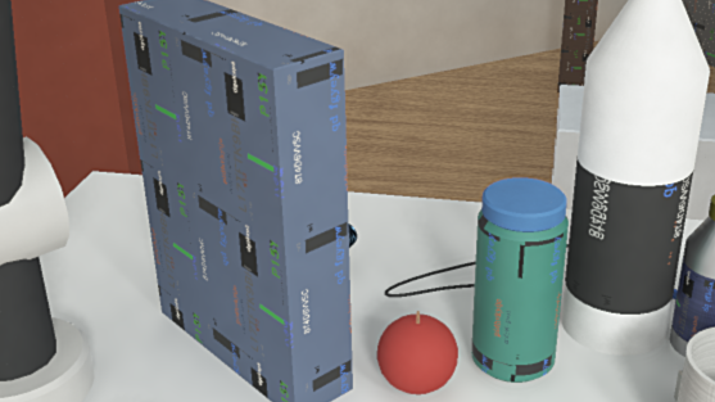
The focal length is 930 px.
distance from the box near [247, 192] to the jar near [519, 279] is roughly 21 centimetres
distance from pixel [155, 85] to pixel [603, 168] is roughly 34 centimetres
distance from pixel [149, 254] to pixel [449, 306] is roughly 30 centimetres
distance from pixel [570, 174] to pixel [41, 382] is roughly 152 centimetres
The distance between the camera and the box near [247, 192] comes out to 64 centimetres.
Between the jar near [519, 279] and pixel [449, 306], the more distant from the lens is pixel [449, 306].
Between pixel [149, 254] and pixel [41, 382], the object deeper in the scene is pixel [149, 254].
